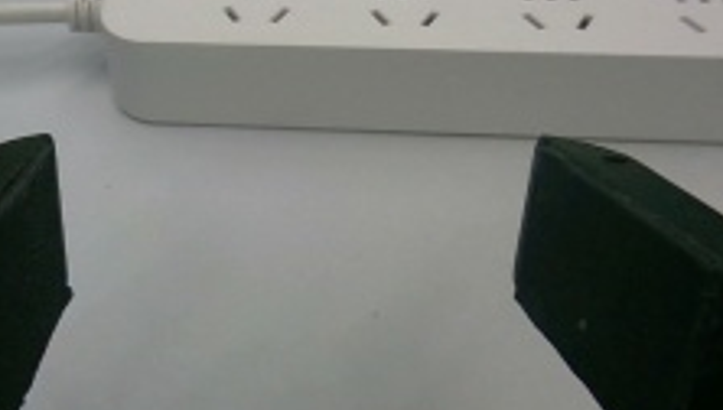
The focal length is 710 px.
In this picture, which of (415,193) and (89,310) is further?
(415,193)

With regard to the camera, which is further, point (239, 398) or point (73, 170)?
point (73, 170)

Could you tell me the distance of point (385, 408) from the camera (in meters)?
0.16

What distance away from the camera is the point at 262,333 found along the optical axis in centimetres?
17.0

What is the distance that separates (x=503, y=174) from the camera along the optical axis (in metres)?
0.21

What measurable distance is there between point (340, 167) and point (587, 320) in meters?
0.12

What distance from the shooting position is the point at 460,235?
19.5cm

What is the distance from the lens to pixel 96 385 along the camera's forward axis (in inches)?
6.16

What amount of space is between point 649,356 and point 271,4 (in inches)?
5.98

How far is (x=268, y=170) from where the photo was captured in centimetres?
20.5

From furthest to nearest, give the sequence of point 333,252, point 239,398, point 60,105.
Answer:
point 60,105 > point 333,252 > point 239,398

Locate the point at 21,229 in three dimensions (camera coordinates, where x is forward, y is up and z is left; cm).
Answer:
(8.4, -0.3, 4.3)

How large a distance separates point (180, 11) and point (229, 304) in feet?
0.29

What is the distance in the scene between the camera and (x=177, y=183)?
199 millimetres

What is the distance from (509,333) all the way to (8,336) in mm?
124

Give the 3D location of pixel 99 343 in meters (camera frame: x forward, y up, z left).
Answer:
(0.164, -0.034, 0.064)

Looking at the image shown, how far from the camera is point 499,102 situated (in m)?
0.21

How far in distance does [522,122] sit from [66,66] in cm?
14.8

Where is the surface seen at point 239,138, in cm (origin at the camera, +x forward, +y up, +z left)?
(21.3, 2.0, 3.8)

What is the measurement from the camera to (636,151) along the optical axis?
0.727 ft

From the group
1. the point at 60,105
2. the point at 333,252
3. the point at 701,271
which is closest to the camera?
the point at 701,271

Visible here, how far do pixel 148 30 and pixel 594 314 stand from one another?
0.478 ft

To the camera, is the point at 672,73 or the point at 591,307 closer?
the point at 591,307
